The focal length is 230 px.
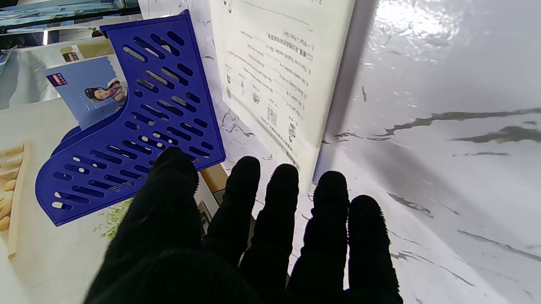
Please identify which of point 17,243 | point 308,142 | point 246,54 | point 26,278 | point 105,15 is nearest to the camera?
point 308,142

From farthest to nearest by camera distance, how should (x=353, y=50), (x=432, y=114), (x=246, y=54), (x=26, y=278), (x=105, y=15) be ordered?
(x=105, y=15) → (x=26, y=278) → (x=246, y=54) → (x=353, y=50) → (x=432, y=114)

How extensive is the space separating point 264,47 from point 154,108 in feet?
0.835

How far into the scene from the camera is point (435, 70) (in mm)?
100

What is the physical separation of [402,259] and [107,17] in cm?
185.7

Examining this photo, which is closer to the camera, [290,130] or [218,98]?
[290,130]

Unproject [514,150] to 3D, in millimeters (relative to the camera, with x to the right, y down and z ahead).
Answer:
(97, -3, 87)

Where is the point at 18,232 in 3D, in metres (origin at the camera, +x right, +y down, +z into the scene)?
(-0.624, 0.186, 0.580)

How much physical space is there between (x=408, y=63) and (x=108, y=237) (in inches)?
27.37

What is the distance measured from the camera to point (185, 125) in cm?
41.7

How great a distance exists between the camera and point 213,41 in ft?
1.012

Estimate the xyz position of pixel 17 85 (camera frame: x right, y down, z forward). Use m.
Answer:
(-2.238, -0.682, 2.071)

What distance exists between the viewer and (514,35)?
0.249ft

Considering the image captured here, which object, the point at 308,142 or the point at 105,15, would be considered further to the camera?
the point at 105,15

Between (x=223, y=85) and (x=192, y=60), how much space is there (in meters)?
0.089

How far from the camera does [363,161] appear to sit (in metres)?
0.156

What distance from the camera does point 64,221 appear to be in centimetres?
37.3

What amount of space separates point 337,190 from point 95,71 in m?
0.472

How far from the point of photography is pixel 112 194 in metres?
0.397

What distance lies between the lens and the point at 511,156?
8.8 cm

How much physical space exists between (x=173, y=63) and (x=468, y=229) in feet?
1.307

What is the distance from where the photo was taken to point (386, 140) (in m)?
0.134
